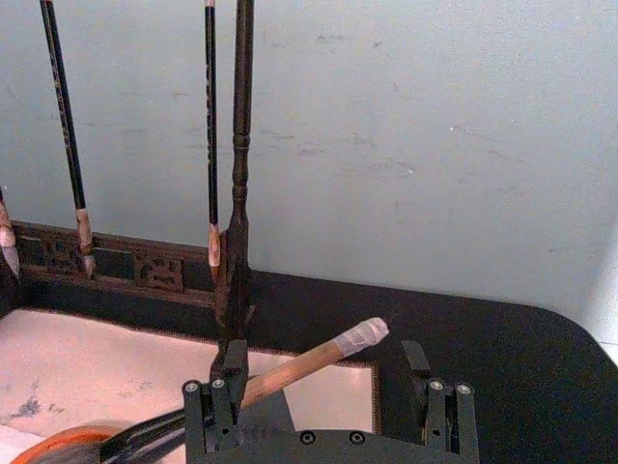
Find the distance between the surface at (x=436, y=401) and the surface at (x=111, y=114). Answer in centimetres. A rough figure will do.
About 49 cm, straight-line.

What's the distance to the brush at pixel (x=309, y=362) from the camera position, in centimetres? A rough figure will do.
The camera is 23 cm from the brush at pixel (x=309, y=362).

depth of the surface at (x=343, y=123)
Answer in centimetres. A rough figure will do.
43 cm, roughly.

